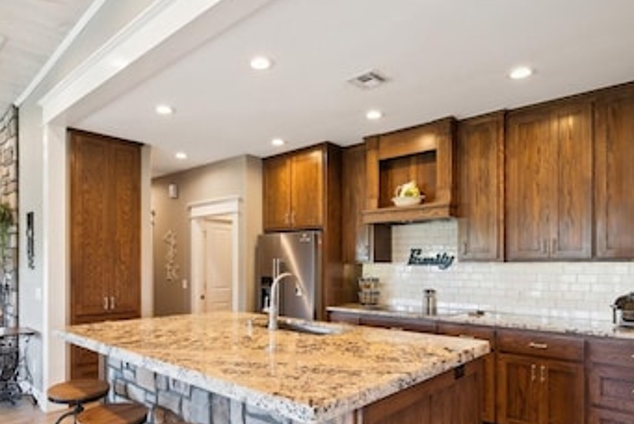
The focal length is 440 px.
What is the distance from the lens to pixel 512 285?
4.03 m

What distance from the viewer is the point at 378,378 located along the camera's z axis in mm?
1541

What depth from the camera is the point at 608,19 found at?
2.61 m

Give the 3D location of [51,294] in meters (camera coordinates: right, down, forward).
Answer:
(-2.45, 0.78, 3.82)

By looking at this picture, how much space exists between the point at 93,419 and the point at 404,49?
2.76m

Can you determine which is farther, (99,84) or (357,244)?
(357,244)

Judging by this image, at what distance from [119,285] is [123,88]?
6.77 ft

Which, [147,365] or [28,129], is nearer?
[147,365]

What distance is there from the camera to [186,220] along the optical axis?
20.0ft

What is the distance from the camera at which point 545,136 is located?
3.78 m

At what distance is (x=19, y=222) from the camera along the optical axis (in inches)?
177

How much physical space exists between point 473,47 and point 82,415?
3.07m

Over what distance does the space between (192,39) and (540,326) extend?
9.98 ft

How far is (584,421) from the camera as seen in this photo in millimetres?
2969

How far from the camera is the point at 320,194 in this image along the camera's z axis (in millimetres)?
4958

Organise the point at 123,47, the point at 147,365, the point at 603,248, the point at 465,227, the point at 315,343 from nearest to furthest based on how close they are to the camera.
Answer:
the point at 147,365, the point at 315,343, the point at 123,47, the point at 603,248, the point at 465,227

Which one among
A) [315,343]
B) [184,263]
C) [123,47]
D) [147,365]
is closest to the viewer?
[147,365]

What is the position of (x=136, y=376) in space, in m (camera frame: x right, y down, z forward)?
(-1.17, 1.08, 2.65)

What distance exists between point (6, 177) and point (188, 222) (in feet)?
7.08

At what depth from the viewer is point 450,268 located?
4.43 metres

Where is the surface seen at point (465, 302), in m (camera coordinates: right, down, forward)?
(1.44, 0.92, 4.28)

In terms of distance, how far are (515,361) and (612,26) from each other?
7.40 feet

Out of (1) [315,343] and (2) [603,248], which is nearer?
(1) [315,343]
